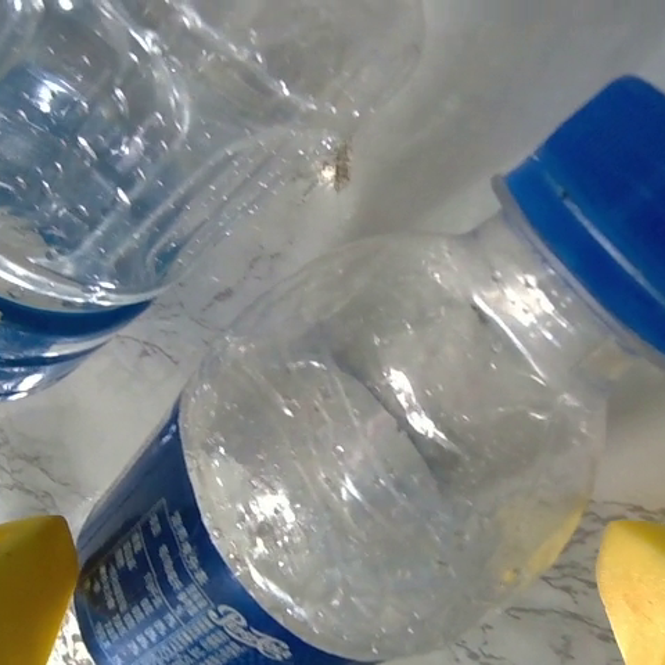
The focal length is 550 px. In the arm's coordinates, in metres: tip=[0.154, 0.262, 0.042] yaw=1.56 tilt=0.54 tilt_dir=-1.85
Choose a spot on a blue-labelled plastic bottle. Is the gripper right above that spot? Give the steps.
Blue-labelled plastic bottle: at (326, 504)
Going straight down, the gripper lands at: (337, 547)
Error right in the picture ~ 0.005 m (as if seen from straight overhead; perspective puts the point's pixel left of the landing spot)
Error up in the picture ~ 0.016 m
Picture right, in the arm's axes = (cos(yaw), sin(yaw)) = (cos(1.56), sin(1.56)) = (0.011, 1.000)
Picture up, in the arm's axes = (-sin(yaw), cos(yaw)) = (-1.000, 0.011)
Move = error right * picture right + error up * picture up = 0.005 * (0.011, 1.000) + 0.016 * (-1.000, 0.011) = (-0.016, 0.005) m
Target = tip + move = (0.154, 0.262) + (-0.016, 0.005) = (0.138, 0.267) m
Length of the move = sqrt((-0.016)**2 + 0.005**2) = 0.017 m
Lined up (within 0.02 m)? 0.017 < 0.02, so yes
